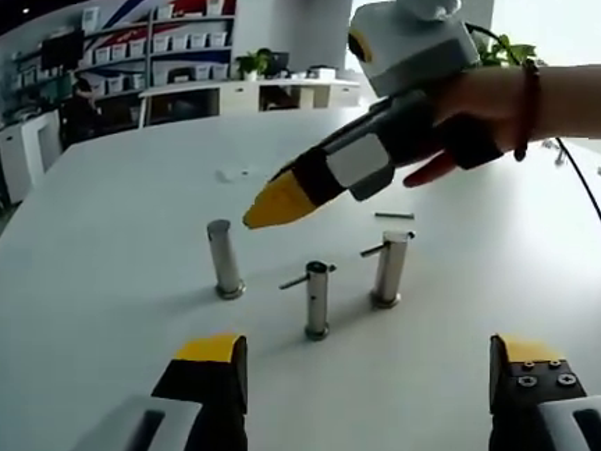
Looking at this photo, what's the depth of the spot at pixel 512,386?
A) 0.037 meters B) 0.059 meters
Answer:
B) 0.059 meters
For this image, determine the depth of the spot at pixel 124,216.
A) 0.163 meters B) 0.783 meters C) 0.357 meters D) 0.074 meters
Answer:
C) 0.357 meters
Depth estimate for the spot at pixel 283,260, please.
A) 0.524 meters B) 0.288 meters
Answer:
B) 0.288 meters
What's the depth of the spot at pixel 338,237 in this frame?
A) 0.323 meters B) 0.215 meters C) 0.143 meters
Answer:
A) 0.323 meters
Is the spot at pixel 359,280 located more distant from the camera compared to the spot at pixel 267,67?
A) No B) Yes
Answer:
A) No
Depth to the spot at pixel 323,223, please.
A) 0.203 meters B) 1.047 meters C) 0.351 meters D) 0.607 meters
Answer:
C) 0.351 meters
